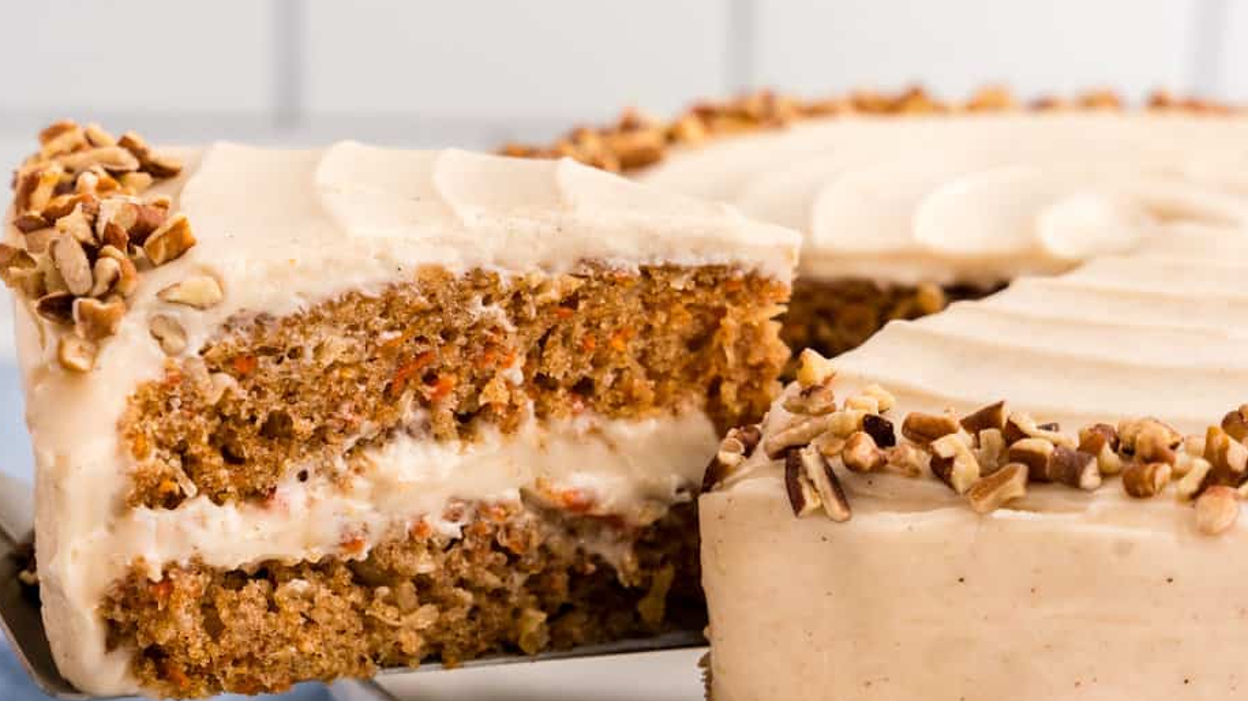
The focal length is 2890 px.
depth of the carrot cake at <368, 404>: 40.9 cm
